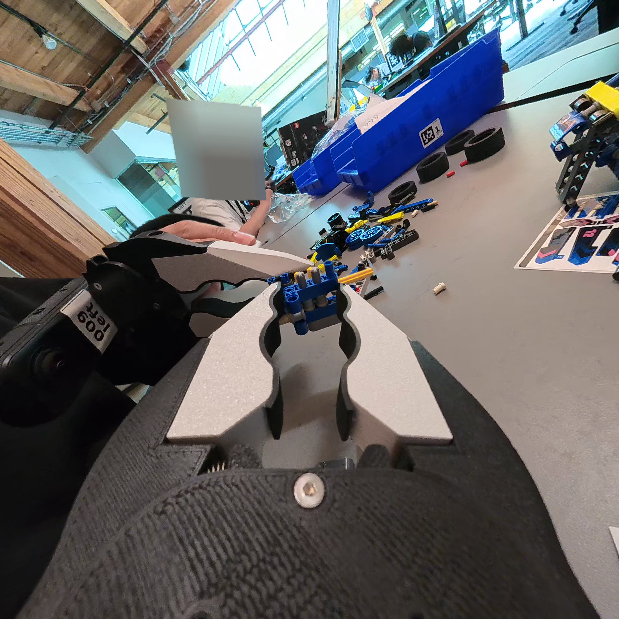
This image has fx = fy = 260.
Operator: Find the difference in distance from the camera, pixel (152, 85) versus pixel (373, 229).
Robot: 3740 mm
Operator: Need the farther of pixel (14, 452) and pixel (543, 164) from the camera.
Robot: Pixel (543, 164)
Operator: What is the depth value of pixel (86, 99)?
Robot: 3921 mm
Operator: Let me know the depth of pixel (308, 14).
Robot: 4717 mm
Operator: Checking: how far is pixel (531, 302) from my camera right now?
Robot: 163 mm
